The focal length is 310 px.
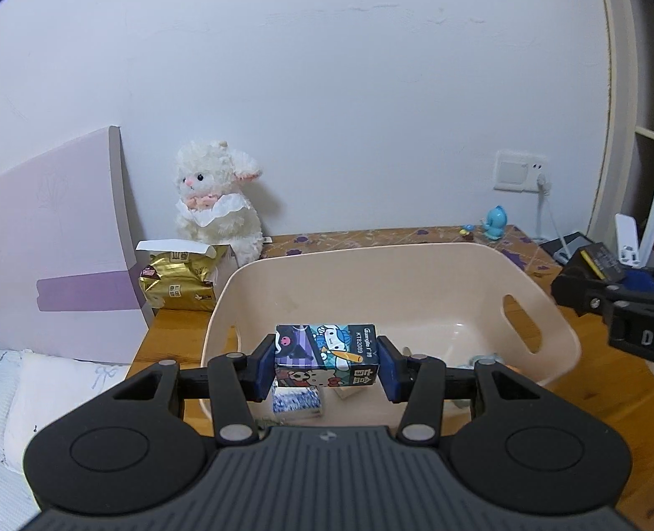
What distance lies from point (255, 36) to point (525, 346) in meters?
0.608

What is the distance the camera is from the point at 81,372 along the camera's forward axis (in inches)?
23.46

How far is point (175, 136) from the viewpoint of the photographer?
0.509 meters

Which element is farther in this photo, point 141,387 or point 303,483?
point 141,387

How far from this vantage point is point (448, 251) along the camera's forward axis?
0.335 metres

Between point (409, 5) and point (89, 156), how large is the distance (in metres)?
0.673

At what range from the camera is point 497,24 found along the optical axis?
16.26 inches

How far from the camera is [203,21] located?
398 mm

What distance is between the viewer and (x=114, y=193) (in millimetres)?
490

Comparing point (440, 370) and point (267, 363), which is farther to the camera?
point (267, 363)

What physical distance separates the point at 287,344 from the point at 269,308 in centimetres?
21.1

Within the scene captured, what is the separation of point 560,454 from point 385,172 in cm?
58.6

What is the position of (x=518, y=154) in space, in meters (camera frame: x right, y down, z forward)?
(0.422, -0.245, 0.561)

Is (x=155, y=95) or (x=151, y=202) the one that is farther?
(x=151, y=202)

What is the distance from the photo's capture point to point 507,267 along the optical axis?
296 mm

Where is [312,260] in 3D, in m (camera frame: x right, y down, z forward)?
(-0.015, -0.005, 0.326)

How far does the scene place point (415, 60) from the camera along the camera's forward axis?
0.466 m

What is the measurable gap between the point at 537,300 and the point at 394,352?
214 millimetres

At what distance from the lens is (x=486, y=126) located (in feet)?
1.751

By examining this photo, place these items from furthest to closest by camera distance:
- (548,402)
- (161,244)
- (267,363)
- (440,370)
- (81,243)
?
(81,243), (161,244), (267,363), (440,370), (548,402)

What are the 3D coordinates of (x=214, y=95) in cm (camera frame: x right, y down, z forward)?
(-20.4, -30.8, 48.0)

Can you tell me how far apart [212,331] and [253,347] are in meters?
0.099

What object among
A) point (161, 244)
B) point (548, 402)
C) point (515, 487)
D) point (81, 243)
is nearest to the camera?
point (515, 487)
